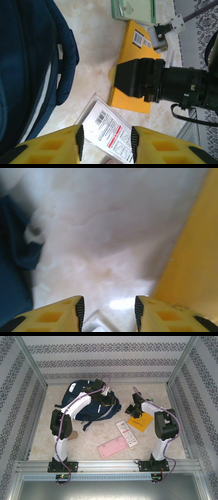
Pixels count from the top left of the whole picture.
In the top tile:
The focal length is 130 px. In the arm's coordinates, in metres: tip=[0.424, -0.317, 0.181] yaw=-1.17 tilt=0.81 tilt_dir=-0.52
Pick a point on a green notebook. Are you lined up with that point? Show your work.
Green notebook: pixel (134, 10)
Where the gripper would land if lowered vertically: (54, 108)
Offset right in the image ~ 0.212 m
Offset up in the image ~ 0.221 m
Image right, in the arm's axes = (cos(yaw), sin(yaw)) = (cos(-1.17), sin(-1.17)) = (0.390, -0.921)
Image up, in the arm's axes = (-sin(yaw), cos(yaw)) = (0.921, 0.390)
Move = offset right * image right + offset up * image up = 0.212 * (0.390, -0.921) + 0.221 * (0.921, 0.390) = (0.286, -0.109) m
Target = tip + move = (0.424, -0.317) + (0.286, -0.109) = (0.710, -0.426) m
Distance to move = sqrt(0.286**2 + (-0.109)**2) = 0.306 m
Lined up (within 0.02 m)? 0.306 >= 0.02, so no
